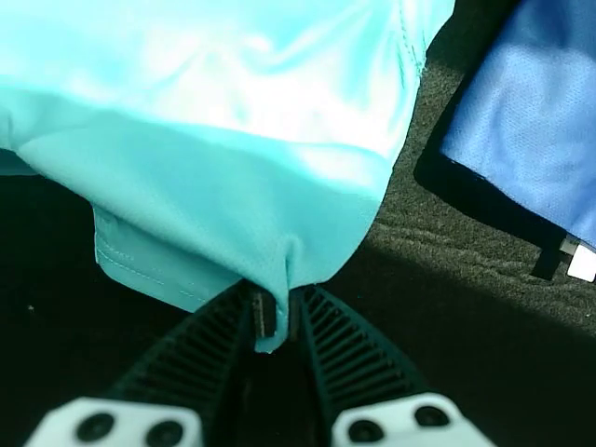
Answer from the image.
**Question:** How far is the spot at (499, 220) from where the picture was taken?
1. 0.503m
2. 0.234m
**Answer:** 2.

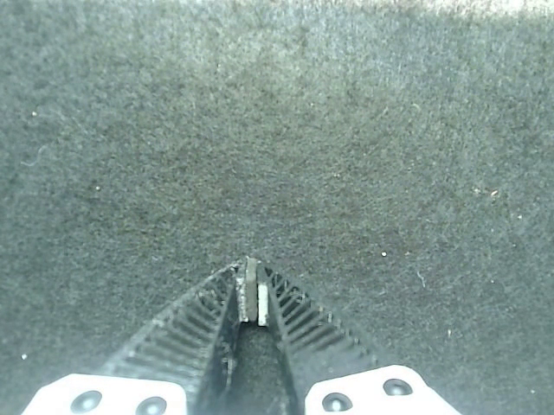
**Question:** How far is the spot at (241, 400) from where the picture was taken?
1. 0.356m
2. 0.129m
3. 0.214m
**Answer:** 2.

